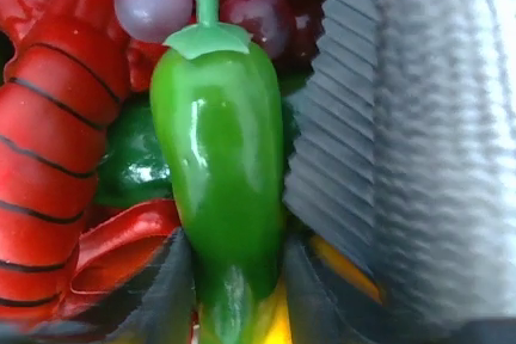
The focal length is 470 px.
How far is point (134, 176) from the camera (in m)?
0.150
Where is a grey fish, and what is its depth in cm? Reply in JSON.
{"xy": [478, 102], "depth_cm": 9.9}
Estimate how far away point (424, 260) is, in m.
0.104
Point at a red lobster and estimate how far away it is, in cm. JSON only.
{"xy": [36, 149], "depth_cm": 12.1}
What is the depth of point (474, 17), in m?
0.100
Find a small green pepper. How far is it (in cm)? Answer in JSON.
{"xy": [215, 126], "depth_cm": 10.8}
